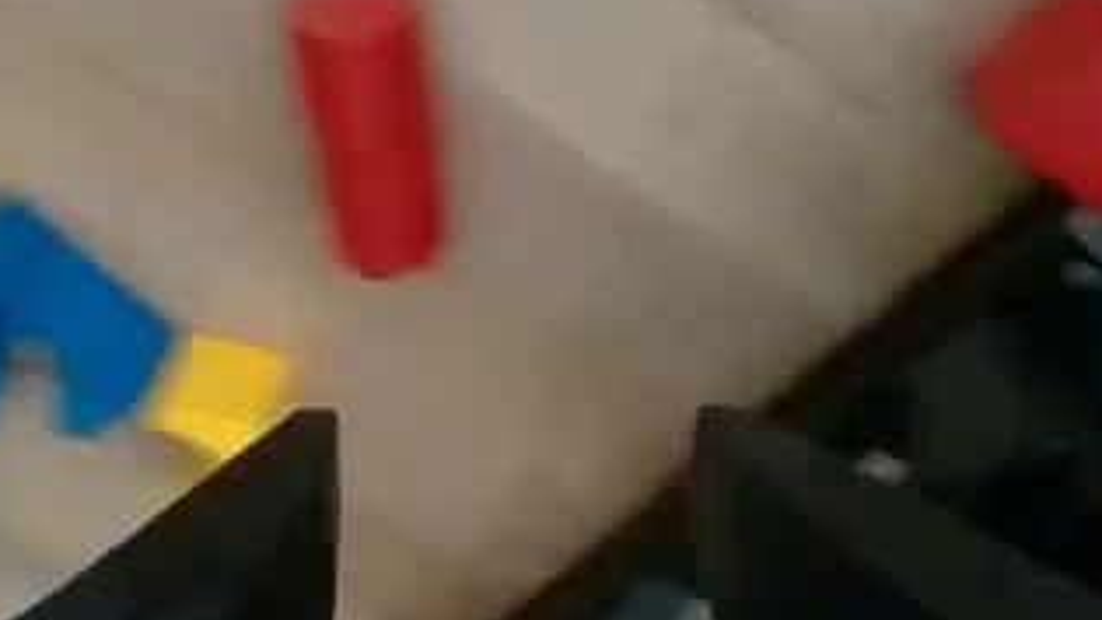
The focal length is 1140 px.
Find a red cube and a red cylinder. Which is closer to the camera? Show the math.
Red cube: pixel (1093, 82), depth ~ 20.5 cm
Red cylinder: pixel (365, 124), depth ~ 23.6 cm
Comparison: 20.5 < 23.6
Closer: red cube
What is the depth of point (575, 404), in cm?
31.1
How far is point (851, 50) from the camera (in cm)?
23.8
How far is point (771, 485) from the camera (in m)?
0.091
